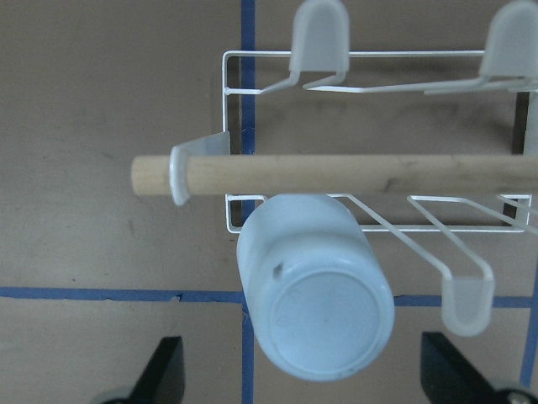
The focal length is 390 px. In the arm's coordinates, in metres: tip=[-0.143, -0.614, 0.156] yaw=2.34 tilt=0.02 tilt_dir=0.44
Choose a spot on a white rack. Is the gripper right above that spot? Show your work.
White rack: at (317, 33)
Going straight down, the gripper lands at: (299, 342)
Gap right in the picture ≈ 0.007 m
Gap up in the picture ≈ 0.118 m
Picture right, in the arm's axes = (cos(yaw), sin(yaw)) = (cos(2.34), sin(2.34)) = (-0.696, 0.718)
Picture up, in the arm's axes = (-sin(yaw), cos(yaw)) = (-0.718, -0.696)
Move = gap right · picture right + gap up · picture up = 0.007 · (-0.696, 0.718) + 0.118 · (-0.718, -0.696) = (-0.090, -0.077) m
New position = tip + move = (-0.143, -0.614) + (-0.090, -0.077) = (-0.233, -0.691) m
Distance to move = √((-0.090)² + (-0.077)²) = 0.118 m
Lined up (within 0.02 m)? 0.118 ≥ 0.02, so no
